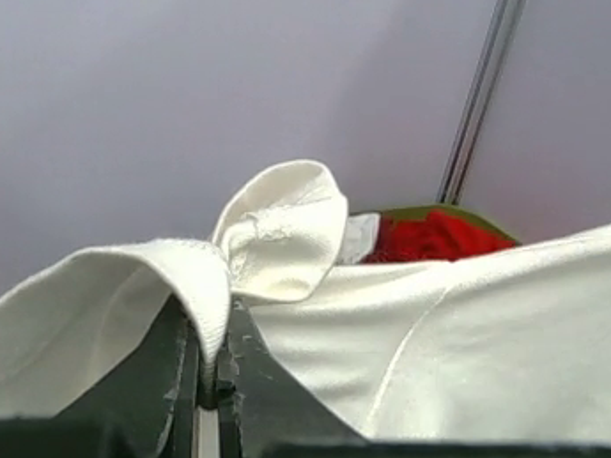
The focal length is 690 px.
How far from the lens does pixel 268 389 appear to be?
90 millimetres

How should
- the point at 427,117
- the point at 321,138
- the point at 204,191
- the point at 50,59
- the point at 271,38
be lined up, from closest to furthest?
the point at 50,59 < the point at 271,38 < the point at 204,191 < the point at 321,138 < the point at 427,117

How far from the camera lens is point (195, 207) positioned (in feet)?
3.264

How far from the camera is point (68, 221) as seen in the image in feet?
2.917

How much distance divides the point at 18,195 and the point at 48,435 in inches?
34.23

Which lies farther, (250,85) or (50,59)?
(250,85)

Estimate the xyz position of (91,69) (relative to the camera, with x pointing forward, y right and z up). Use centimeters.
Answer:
(79.3, -25.4, 18.9)

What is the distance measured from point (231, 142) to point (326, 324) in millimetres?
801

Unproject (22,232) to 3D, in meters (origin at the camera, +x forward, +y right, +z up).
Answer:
(0.860, -0.367, -0.005)

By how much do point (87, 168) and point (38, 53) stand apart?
169mm

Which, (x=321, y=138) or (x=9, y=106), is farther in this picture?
(x=321, y=138)

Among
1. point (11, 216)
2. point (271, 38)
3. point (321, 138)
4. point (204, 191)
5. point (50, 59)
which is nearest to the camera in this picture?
point (50, 59)

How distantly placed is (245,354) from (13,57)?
73.5cm

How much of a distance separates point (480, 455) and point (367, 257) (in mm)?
972

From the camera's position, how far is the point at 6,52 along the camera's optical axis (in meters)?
0.725

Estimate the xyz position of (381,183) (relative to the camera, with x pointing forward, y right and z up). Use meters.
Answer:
(1.186, 0.125, 0.078)

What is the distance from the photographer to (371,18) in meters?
0.981

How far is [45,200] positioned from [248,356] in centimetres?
82.0

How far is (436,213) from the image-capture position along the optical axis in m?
1.116

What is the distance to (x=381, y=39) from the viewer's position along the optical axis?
3.319 feet

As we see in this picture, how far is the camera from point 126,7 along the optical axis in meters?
0.776

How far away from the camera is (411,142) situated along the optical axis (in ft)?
3.838

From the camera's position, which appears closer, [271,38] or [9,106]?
[9,106]
